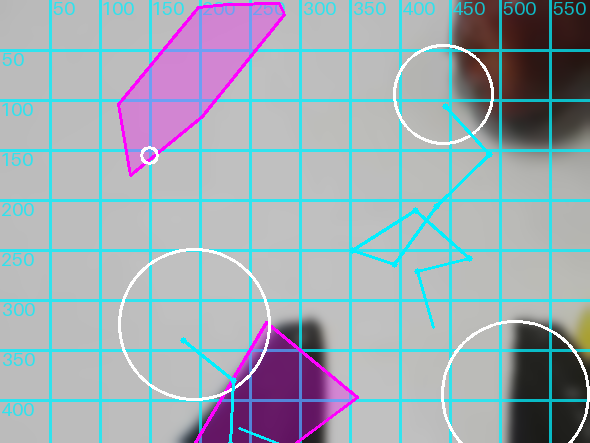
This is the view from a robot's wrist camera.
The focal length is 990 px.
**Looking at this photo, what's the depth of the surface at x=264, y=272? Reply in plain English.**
I'd estimate 42.1 centimetres.

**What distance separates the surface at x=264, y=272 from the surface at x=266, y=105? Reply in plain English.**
The distance is about 9.7 centimetres.

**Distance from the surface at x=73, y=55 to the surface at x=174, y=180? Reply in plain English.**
approx 10.4 centimetres

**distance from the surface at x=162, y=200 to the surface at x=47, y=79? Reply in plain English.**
approx 10.4 centimetres

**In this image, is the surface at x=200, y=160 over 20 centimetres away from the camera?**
yes

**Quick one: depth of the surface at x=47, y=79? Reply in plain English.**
Its depth is about 50.4 centimetres.

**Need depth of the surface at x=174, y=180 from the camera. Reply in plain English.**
About 45.7 centimetres from the camera.

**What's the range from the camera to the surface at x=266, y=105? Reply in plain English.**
48.0 centimetres, roughly.

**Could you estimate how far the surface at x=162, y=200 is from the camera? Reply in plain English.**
45.0 centimetres, roughly.

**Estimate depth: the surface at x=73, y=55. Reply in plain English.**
It's roughly 51.3 centimetres from the lens.

